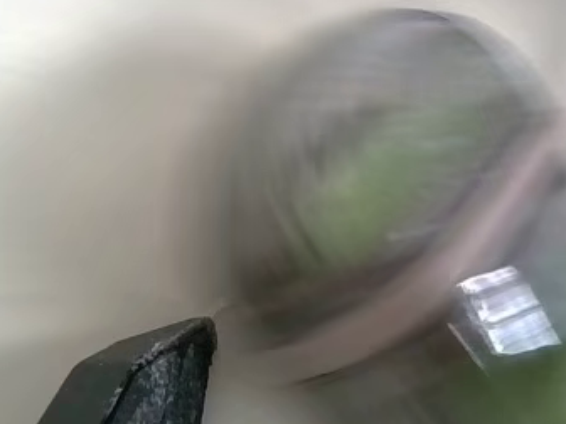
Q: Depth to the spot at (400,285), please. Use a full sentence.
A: The z-distance from the camera to the spot at (400,285) is 9.3 cm.
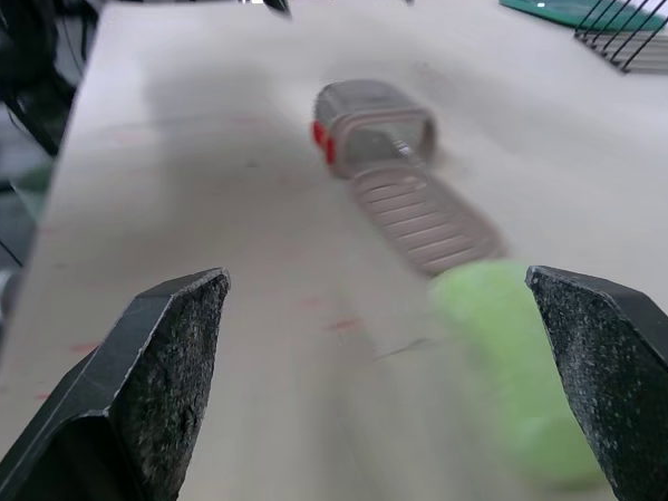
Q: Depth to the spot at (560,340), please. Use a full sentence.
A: The z-distance from the camera to the spot at (560,340) is 8.9 cm.
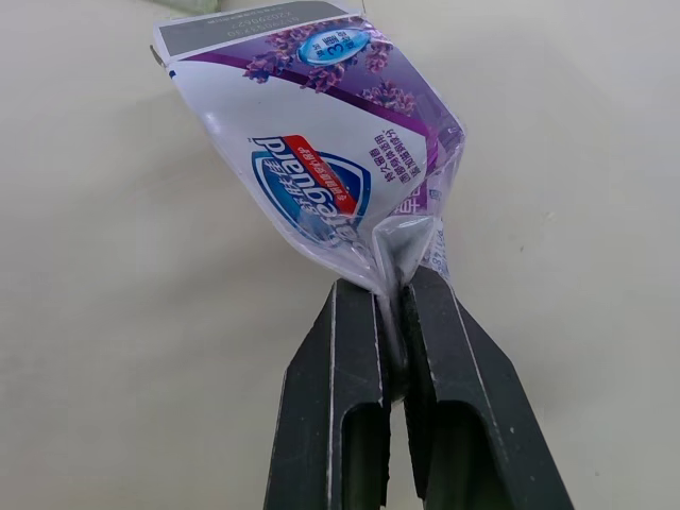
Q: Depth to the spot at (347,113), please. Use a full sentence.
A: The z-distance from the camera to the spot at (347,113) is 12.4 cm.
